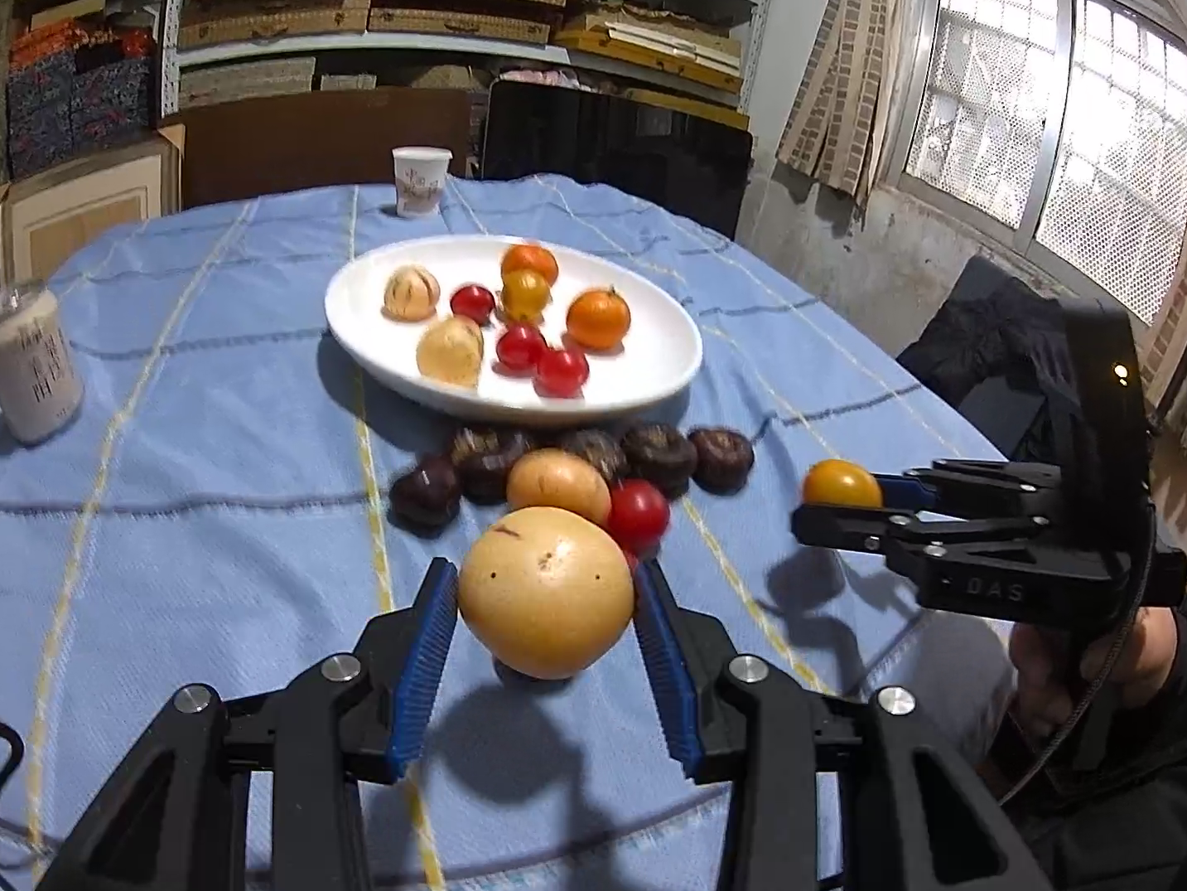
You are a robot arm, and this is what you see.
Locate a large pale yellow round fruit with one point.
(545,593)

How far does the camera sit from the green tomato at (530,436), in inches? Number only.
no green tomato in this image

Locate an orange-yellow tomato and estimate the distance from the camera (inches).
(841,484), 7.4 inches

